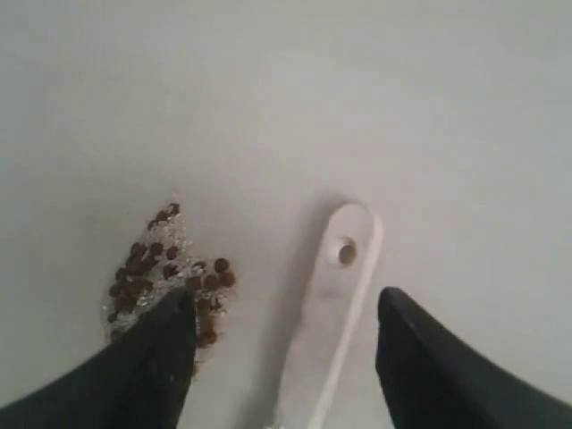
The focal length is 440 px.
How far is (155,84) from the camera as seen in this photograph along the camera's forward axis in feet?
1.02

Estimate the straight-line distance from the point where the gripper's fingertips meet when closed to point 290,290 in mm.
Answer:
102

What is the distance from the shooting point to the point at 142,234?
0.28 metres

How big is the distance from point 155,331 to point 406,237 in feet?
0.46

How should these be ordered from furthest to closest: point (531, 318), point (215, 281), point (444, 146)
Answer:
point (215, 281) > point (444, 146) > point (531, 318)

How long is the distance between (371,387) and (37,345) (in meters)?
0.27

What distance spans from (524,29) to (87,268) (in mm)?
283

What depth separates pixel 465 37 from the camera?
216mm

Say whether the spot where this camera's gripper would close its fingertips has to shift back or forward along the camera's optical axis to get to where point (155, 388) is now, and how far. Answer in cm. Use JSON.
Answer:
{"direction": "back", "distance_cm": 4.9}

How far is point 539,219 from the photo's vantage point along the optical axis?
0.18m

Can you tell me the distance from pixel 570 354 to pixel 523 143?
86 millimetres

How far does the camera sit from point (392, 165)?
0.21m

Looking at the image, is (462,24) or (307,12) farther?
(307,12)

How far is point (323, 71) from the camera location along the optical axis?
0.25 metres

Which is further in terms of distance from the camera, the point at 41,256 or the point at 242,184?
the point at 41,256

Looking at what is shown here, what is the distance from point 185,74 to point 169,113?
2.8 cm

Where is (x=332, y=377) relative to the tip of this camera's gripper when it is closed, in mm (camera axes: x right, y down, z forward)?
(21, 47, 74)

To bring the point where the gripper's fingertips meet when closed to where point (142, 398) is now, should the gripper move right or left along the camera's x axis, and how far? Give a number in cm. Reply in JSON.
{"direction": "left", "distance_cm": 2.1}

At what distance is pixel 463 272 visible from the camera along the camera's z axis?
7.40 inches

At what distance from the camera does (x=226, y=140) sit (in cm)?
26.7

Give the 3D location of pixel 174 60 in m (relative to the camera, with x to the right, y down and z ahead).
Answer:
(-0.076, -0.095, 0.307)

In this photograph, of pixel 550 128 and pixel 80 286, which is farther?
pixel 80 286

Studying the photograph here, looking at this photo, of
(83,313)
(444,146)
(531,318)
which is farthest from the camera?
(83,313)

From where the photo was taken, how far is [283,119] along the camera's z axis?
0.25 metres

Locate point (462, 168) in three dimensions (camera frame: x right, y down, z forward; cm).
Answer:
(8.0, -1.3, 20.0)

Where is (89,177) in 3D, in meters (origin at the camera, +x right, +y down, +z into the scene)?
(-0.138, -0.014, 0.314)

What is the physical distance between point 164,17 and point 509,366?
12.02 inches
